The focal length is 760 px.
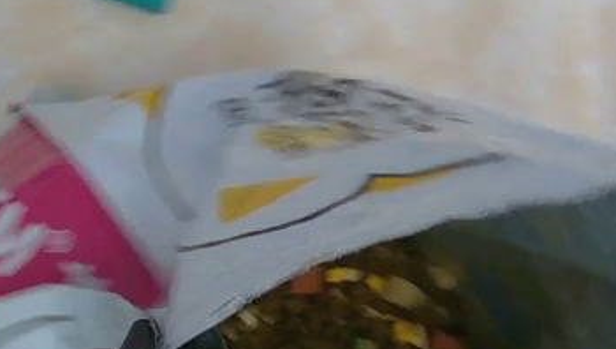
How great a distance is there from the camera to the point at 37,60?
379 mm

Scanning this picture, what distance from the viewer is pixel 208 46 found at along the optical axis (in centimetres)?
42.5

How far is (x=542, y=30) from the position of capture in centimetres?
54.4

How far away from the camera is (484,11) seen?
52.1cm

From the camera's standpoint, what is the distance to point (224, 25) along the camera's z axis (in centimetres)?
43.1

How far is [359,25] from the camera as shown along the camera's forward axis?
474 millimetres

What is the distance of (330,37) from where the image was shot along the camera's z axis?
1.522 feet
